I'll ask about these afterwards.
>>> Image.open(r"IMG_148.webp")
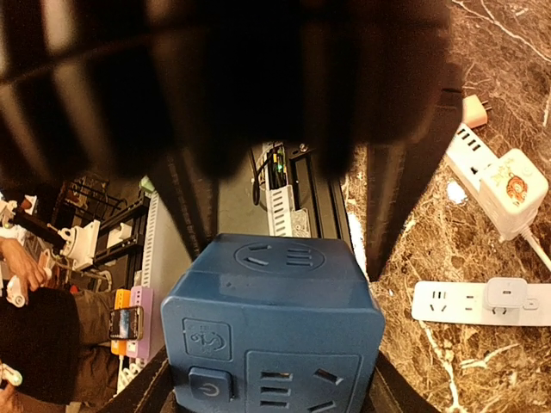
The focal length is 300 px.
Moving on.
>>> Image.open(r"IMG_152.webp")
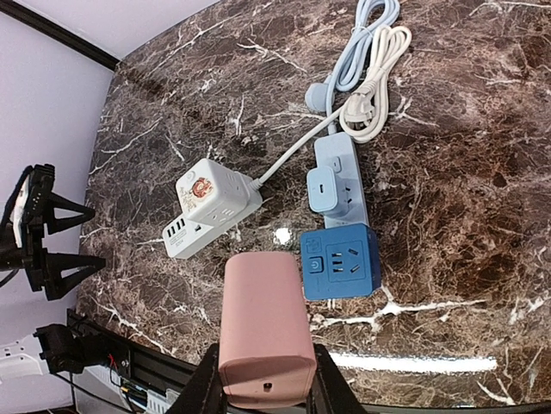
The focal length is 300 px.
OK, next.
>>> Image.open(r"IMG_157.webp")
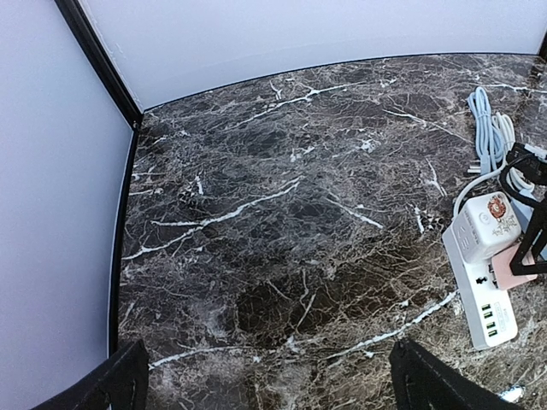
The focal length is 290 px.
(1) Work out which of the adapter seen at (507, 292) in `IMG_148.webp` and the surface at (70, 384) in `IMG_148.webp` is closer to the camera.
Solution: the adapter seen at (507, 292) in `IMG_148.webp`
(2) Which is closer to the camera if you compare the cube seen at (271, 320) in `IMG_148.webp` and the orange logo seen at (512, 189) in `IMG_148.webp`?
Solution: the cube
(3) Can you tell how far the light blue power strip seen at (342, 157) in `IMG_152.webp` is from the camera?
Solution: about 31.0 cm
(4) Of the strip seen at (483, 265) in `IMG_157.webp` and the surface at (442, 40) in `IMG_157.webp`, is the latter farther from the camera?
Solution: yes
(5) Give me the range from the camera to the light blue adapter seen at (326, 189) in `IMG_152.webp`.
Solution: about 26.8 cm
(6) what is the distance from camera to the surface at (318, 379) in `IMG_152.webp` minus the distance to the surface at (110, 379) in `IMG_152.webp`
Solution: about -40.2 cm
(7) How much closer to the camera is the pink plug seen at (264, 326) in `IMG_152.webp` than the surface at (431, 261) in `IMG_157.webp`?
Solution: 23.8 cm
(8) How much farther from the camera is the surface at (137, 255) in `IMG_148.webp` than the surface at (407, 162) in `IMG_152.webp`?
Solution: 39.2 cm
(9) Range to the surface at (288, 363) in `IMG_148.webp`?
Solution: about 7.1 cm
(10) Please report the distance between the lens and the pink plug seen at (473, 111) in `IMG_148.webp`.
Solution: about 31.5 cm
